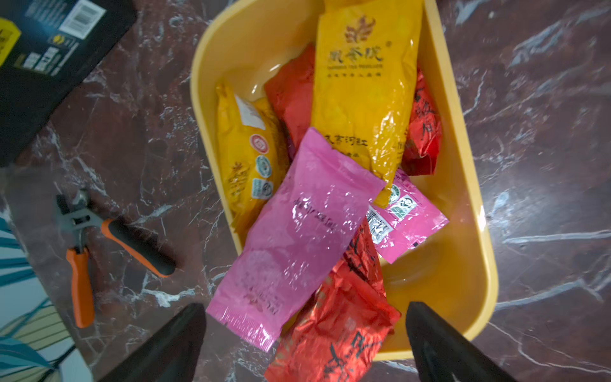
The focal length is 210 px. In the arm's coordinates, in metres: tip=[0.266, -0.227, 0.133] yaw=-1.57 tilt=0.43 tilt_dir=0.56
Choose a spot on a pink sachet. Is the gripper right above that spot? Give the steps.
Pink sachet: pixel (297, 231)
Spot straight below the gripper: (318, 274)
Gap right in the picture ≈ -0.012 m
Gap up in the picture ≈ 0.025 m
Picture right, in the arm's axes = (cos(yaw), sin(yaw)) = (cos(-1.57), sin(-1.57)) = (0.001, -1.000)
Picture up, in the arm's axes = (-sin(yaw), cos(yaw)) = (1.000, 0.001)
Move = gap right × picture right + gap up × picture up = -0.012 × (0.001, -1.000) + 0.025 × (1.000, 0.001) = (0.025, 0.012) m
New position = tip + move = (0.266, -0.227) + (0.025, 0.012) = (0.291, -0.215) m
Distance to move = √(0.025² + 0.012²) = 0.028 m
Lined up (within 0.02 m)? 0.028 ≥ 0.02, so no
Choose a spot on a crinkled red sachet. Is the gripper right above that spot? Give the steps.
Crinkled red sachet: pixel (338, 330)
Spot straight below the gripper: (318, 274)
Gap right in the picture ≈ 0.012 m
Gap up in the picture ≈ -0.035 m
Picture right, in the arm's axes = (cos(yaw), sin(yaw)) = (cos(-1.57), sin(-1.57)) = (0.001, -1.000)
Picture up, in the arm's axes = (-sin(yaw), cos(yaw)) = (1.000, 0.001)
Move = gap right × picture right + gap up × picture up = 0.012 × (0.001, -1.000) + (-0.035) × (1.000, 0.001) = (-0.035, -0.012) m
New position = tip + move = (0.266, -0.227) + (-0.035, -0.012) = (0.231, -0.239) m
Distance to move = √((-0.035)² + (-0.012)²) = 0.037 m
Lined up (within 0.02 m)? 0.037 ≥ 0.02, so no
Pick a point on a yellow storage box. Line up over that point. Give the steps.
Yellow storage box: pixel (473, 186)
Spot straight below the gripper: (318, 274)
Gap right in the picture ≈ 0.085 m
Gap up in the picture ≈ 0.050 m
Picture right, in the arm's axes = (cos(yaw), sin(yaw)) = (cos(-1.57), sin(-1.57)) = (0.001, -1.000)
Picture up, in the arm's axes = (-sin(yaw), cos(yaw)) = (1.000, 0.001)
Move = gap right × picture right + gap up × picture up = 0.085 × (0.001, -1.000) + 0.050 × (1.000, 0.001) = (0.050, -0.085) m
New position = tip + move = (0.266, -0.227) + (0.050, -0.085) = (0.316, -0.312) m
Distance to move = √(0.050² + (-0.085)²) = 0.099 m
Lined up before the move (within 0.02 m)? 0.099 ≥ 0.02, so no
